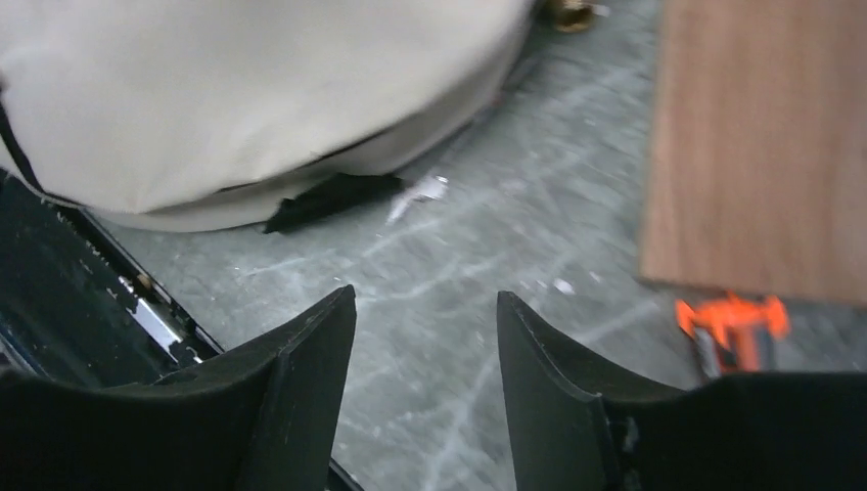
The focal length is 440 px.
The forward distance from the fingertips along the approach axis to the brown wooden board near 757,143 is 81 mm.
Measured sideways from the fingers, the position of the small orange clip near 731,322 is 122 mm to the right.
Along where the gripper points, the separation between its tips and the small orange clip near 731,322 is 8 mm.
